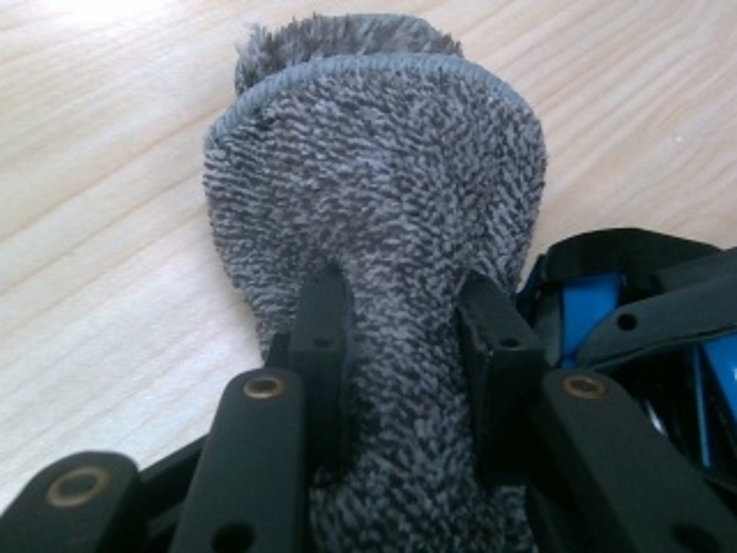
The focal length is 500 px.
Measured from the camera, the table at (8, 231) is 0.12 m away.
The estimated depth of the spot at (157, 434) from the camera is 0.11 m.
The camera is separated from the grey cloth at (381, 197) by 0.08 m.
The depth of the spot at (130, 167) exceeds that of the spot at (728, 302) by 0.03 m.
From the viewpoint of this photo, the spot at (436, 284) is 0.08 m away.
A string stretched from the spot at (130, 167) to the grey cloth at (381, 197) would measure 0.08 m.
